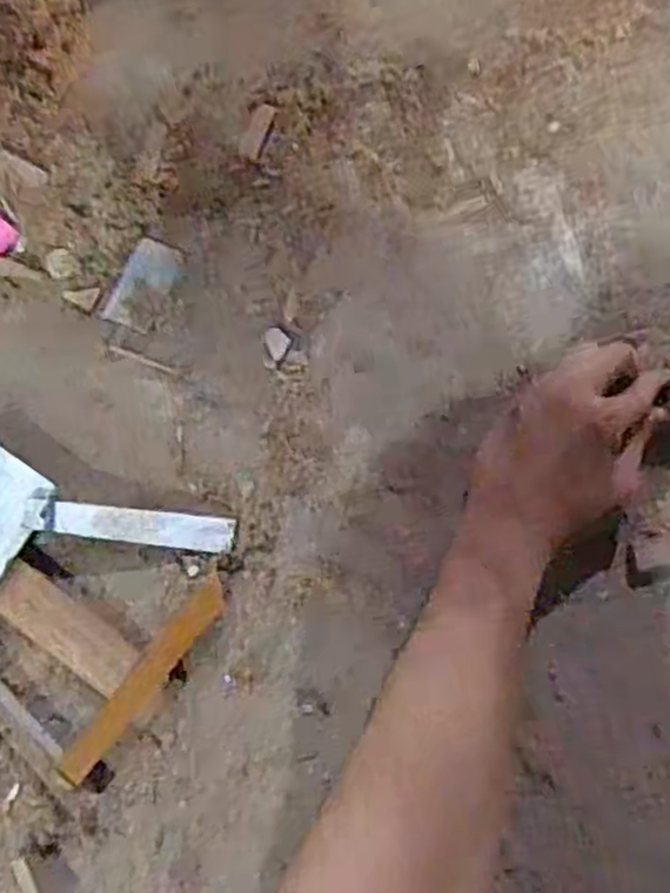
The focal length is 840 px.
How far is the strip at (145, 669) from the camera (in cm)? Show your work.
Edge pixels: (222, 583), (65, 781)
Physical span ≈ 15.4 cm
Span in pixels = √((222 − 65)² + (781 − 583)²) = 253 px
Depth = focal length × physical span / span in pixels = 840 × 15.4 / 253 = 51.1 cm
